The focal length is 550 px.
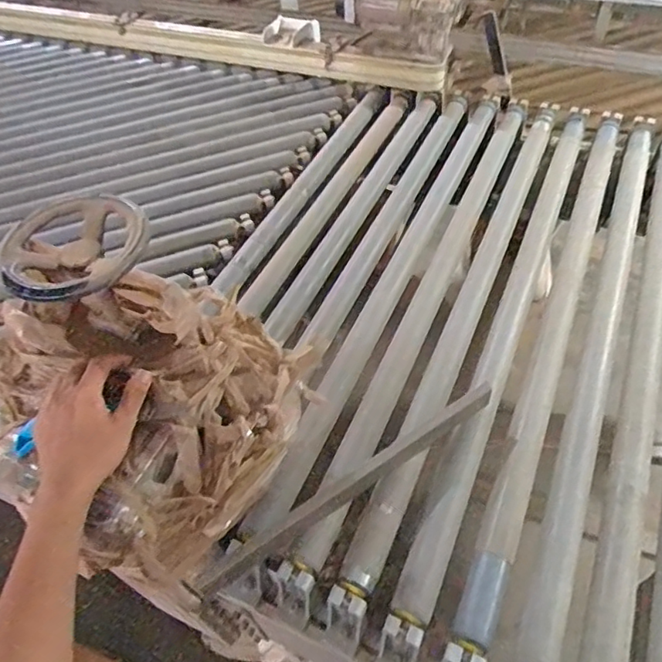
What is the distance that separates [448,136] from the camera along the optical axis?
142.0cm

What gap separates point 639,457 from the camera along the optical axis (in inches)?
32.36

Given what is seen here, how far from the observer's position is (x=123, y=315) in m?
0.691

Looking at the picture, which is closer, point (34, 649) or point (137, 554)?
point (34, 649)

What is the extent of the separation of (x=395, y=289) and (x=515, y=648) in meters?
0.638

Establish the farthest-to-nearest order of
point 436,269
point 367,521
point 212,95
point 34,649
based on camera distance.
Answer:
point 212,95, point 436,269, point 367,521, point 34,649

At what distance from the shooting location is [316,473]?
0.918m

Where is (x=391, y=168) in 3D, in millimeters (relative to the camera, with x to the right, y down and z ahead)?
(151, -407, 1359)

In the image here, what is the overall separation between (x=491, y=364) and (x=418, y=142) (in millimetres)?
719

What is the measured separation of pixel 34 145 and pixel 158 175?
57.6cm

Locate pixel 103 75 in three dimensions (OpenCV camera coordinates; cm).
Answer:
(-77.3, -87.1, 185.4)

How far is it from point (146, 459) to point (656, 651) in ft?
2.167

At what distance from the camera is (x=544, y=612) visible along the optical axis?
0.706 meters

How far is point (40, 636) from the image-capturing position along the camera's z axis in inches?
19.52

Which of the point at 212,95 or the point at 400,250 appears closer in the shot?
the point at 400,250

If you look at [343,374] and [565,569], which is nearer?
[565,569]

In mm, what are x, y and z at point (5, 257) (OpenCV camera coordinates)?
(-340, -77, 575)

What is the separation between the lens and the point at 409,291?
1.099m

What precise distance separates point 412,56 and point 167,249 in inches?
33.12

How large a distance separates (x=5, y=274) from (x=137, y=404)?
189 millimetres

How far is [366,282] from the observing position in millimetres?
1121

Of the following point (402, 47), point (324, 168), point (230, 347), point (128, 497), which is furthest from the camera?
point (402, 47)

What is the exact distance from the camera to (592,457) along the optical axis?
2.711 feet
